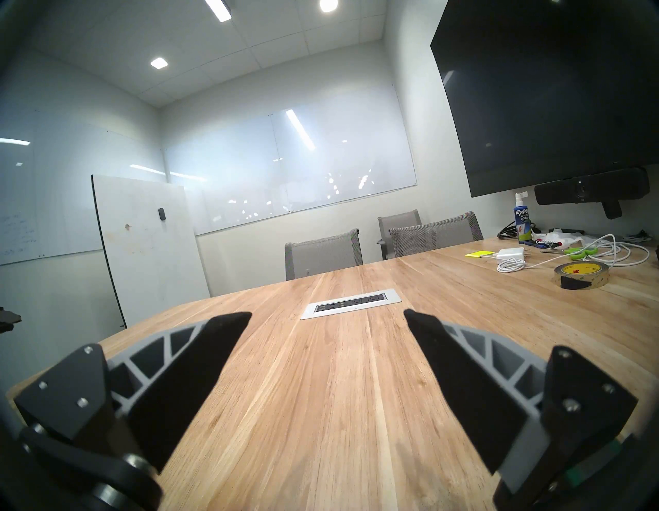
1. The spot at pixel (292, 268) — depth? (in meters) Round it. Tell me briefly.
The camera is separated from the spot at pixel (292, 268) by 1.46 m.
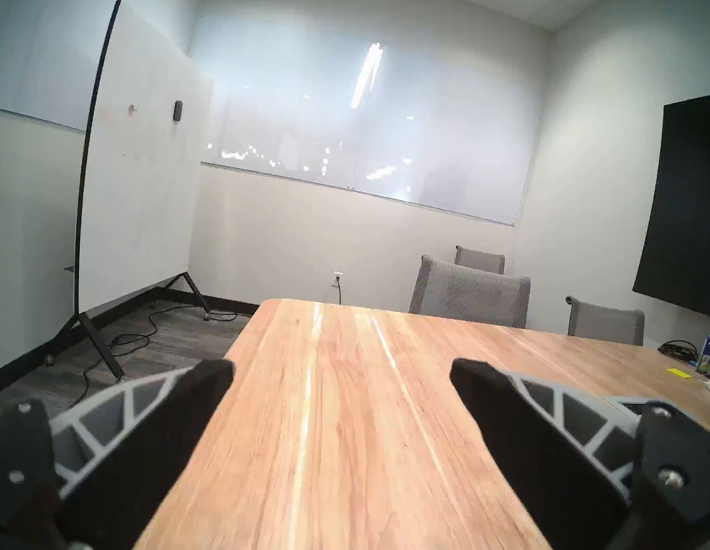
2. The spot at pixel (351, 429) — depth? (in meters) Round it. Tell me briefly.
The camera is separated from the spot at pixel (351, 429) by 0.42 m.
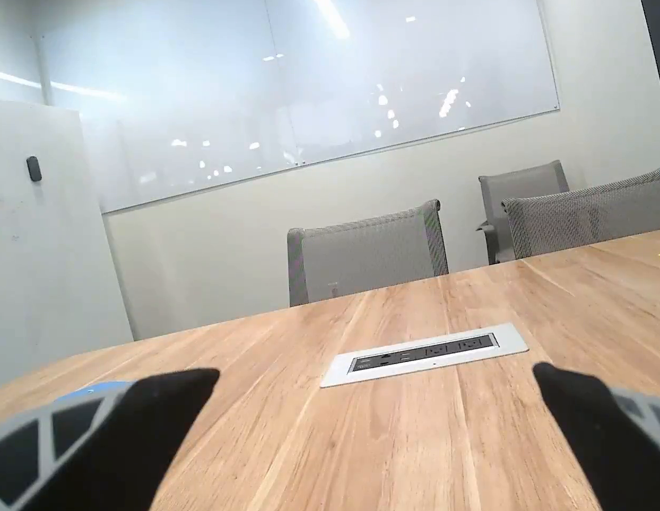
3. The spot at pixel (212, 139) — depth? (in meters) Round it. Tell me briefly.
The camera is separated from the spot at pixel (212, 139) by 3.14 m.
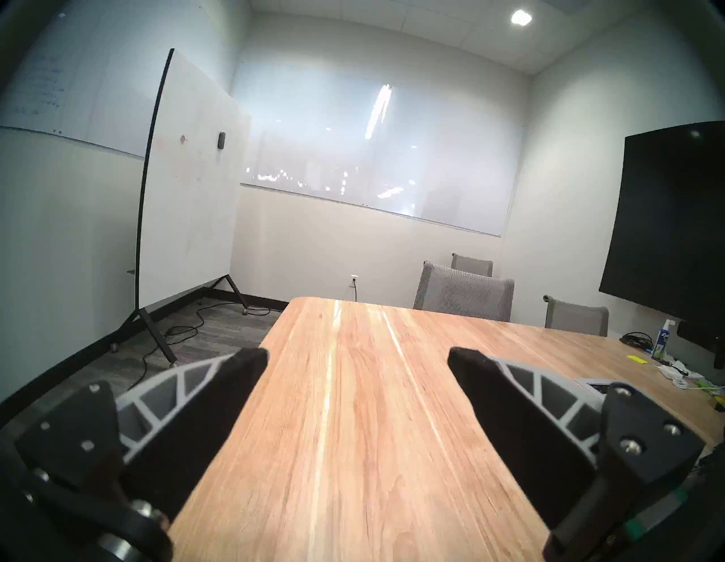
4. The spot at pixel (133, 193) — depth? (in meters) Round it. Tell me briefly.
The camera is separated from the spot at pixel (133, 193) by 1.58 m.
